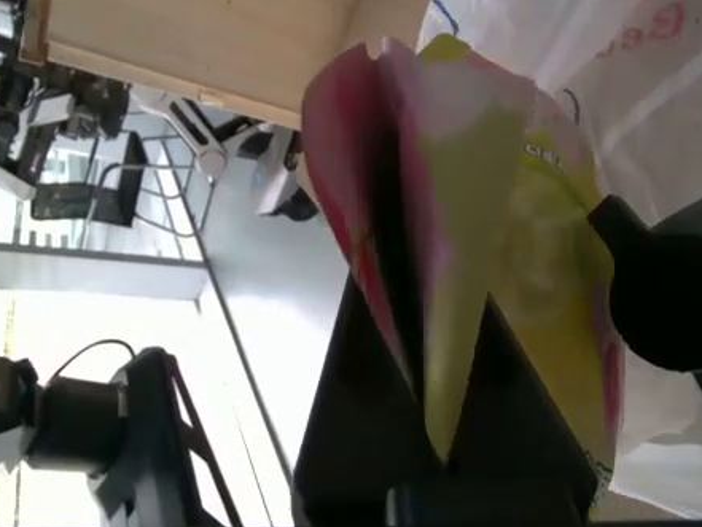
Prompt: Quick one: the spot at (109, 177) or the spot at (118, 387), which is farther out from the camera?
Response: The spot at (109, 177)

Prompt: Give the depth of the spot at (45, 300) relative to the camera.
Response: 2.56 m

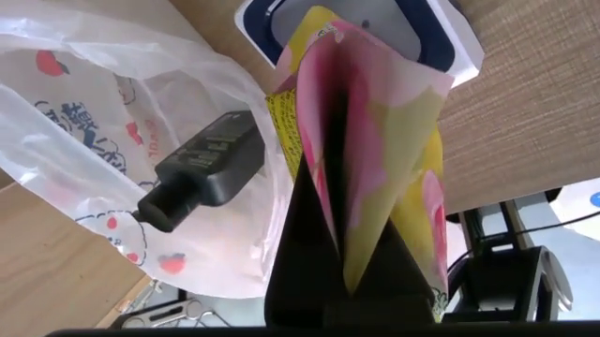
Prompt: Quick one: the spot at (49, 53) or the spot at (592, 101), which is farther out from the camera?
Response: The spot at (49, 53)

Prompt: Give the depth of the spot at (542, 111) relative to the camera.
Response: 0.19 m

